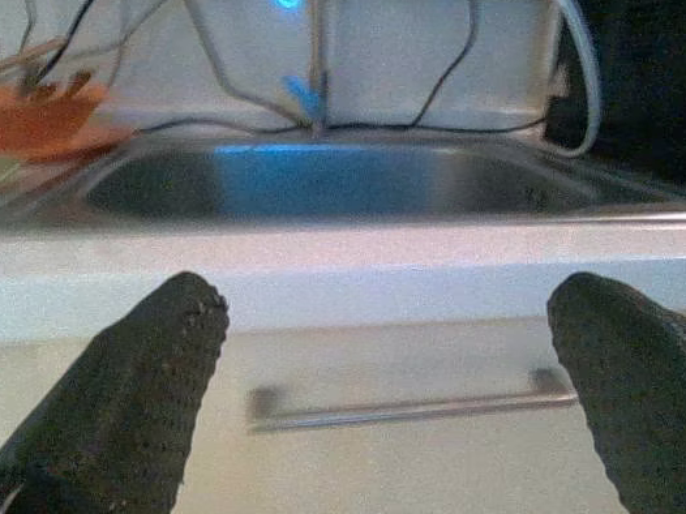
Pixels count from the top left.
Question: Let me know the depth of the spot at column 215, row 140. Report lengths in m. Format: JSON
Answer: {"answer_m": 0.705}

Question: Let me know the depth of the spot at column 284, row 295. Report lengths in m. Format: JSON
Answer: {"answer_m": 0.282}

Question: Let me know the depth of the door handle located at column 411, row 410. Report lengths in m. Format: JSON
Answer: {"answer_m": 0.319}

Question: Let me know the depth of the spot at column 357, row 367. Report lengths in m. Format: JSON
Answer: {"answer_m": 0.315}

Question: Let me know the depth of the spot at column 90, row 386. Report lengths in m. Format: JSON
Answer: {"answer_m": 0.066}

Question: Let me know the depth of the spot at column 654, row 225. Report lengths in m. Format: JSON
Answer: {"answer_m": 0.372}

